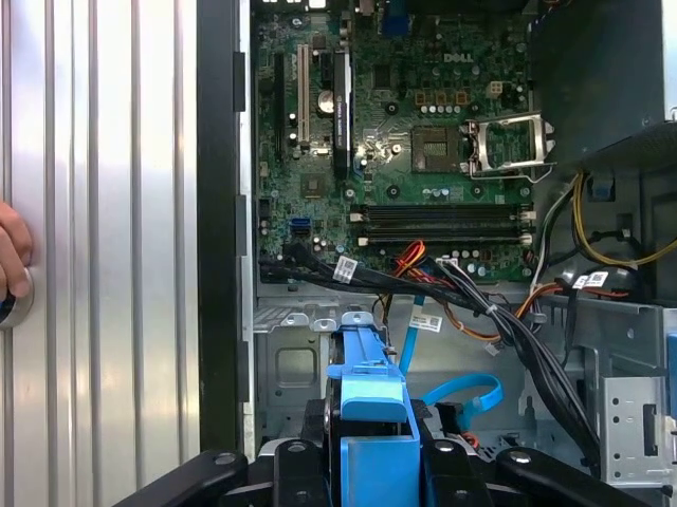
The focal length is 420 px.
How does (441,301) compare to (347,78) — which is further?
(441,301)

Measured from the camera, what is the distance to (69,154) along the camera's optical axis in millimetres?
387

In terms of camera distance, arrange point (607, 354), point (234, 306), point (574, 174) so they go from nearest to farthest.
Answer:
1. point (234, 306)
2. point (607, 354)
3. point (574, 174)

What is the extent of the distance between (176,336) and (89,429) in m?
0.117

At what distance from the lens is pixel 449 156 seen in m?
0.374

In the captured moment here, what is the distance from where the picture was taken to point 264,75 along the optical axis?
37.2 cm

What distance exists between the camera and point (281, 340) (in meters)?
0.382

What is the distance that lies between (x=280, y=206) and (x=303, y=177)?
0.105 feet

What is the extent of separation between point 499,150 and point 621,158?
0.308ft

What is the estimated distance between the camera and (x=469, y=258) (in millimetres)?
369

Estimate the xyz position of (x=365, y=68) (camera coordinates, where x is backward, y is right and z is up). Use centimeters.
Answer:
(-37.7, 2.7, 17.1)

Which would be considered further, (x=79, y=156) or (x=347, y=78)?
(x=79, y=156)

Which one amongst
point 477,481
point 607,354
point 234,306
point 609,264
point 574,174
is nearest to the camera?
point 477,481

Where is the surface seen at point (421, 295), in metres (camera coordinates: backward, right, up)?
(-0.312, 0.063, -0.028)

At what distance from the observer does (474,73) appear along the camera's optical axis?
1.213 feet

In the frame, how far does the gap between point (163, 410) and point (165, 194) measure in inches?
7.86

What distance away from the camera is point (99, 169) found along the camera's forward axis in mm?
388

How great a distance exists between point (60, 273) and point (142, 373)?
12.0 cm

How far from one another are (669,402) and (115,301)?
41.9cm

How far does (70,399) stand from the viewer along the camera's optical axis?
383 mm

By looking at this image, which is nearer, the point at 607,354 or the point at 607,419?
the point at 607,419

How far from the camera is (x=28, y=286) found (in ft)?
1.197

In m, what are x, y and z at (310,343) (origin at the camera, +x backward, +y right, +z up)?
(-0.382, -0.023, -0.078)
